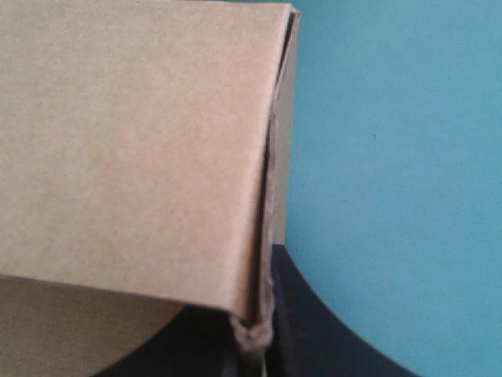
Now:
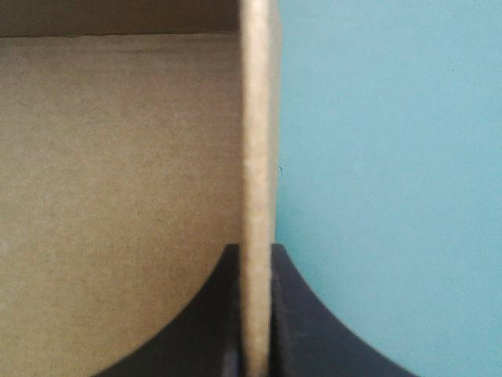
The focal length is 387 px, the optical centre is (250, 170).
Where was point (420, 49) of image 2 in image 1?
out of view
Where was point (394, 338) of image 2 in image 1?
[470, 329]
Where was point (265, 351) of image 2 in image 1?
moved
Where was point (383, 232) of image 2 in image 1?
[476, 217]
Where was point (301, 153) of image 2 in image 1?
[399, 118]
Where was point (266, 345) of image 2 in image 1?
moved
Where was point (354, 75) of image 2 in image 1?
[472, 46]
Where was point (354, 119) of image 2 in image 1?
[464, 92]
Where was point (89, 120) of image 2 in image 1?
out of view
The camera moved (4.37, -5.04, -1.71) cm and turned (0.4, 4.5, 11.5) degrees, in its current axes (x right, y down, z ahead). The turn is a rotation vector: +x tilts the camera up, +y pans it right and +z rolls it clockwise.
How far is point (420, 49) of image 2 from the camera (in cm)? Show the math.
Same point in image 1: out of view, so can't triangulate
Depth by eye: about 38.2 cm
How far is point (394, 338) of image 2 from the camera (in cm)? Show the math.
Same point in image 1: (470, 329)
Lens distortion: small
Without the rotation = (470, 329) rotated by (-0.4, -4.5, -11.5) degrees = (458, 283)
Shift in x = 458 - 394 = 64 px
Pixels from centre = 458 - 250 = 208 px
Depth = (focal length * move right - pixels from centre * move ahead) / shift = (387 * 4.37 - 208 * (-1.71)) / 64 = (1691.19 - (-355.68)) / 64 = 2046.87 / 64 = 32.0 cm
